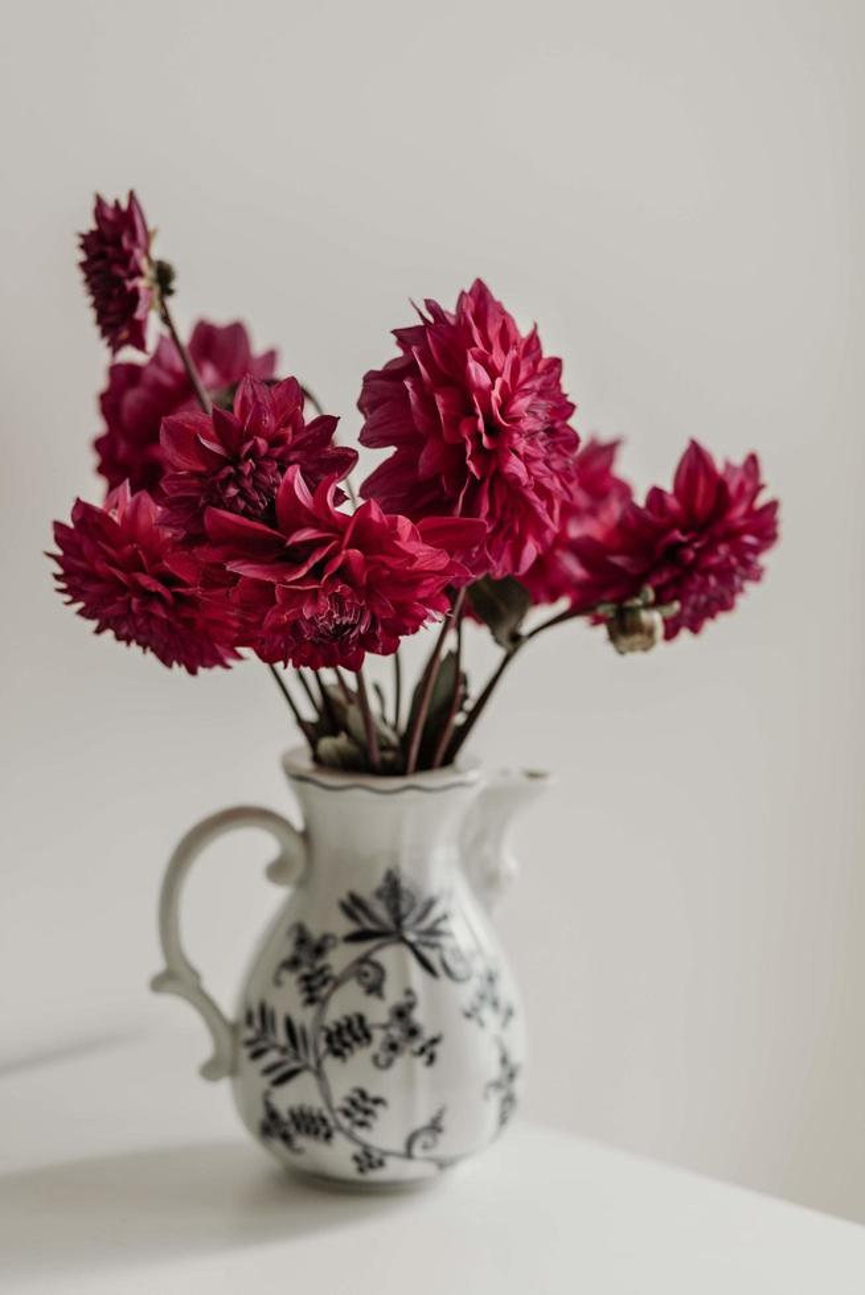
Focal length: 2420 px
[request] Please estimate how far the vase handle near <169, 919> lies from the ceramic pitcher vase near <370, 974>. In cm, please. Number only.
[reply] 11.3
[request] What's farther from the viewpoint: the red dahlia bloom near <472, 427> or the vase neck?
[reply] vase neck
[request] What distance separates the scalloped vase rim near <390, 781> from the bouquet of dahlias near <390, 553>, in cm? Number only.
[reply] 18.9
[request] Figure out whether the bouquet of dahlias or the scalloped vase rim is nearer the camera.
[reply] bouquet of dahlias
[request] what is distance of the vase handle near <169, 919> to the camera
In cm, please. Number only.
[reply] 113.5
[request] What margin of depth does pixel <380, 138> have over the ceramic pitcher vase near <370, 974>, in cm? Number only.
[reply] 22.0
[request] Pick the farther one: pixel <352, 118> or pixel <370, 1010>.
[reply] pixel <352, 118>
